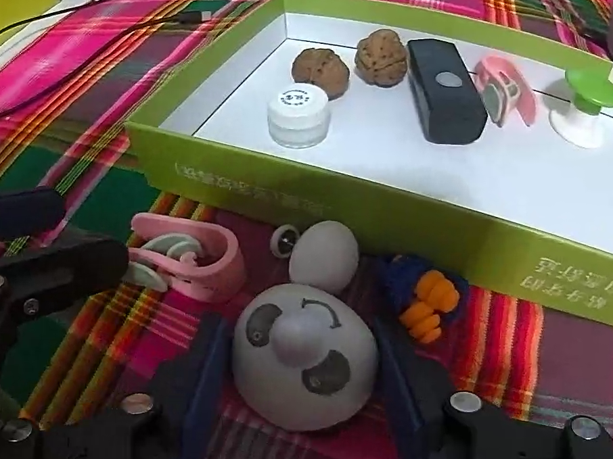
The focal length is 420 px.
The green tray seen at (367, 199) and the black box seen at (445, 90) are 3 inches apart.
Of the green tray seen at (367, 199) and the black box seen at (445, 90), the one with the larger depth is the black box.
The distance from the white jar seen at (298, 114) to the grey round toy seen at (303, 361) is 4 inches.
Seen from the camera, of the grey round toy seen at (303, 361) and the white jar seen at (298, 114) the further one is the white jar.
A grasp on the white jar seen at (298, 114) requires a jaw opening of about 1 inch.
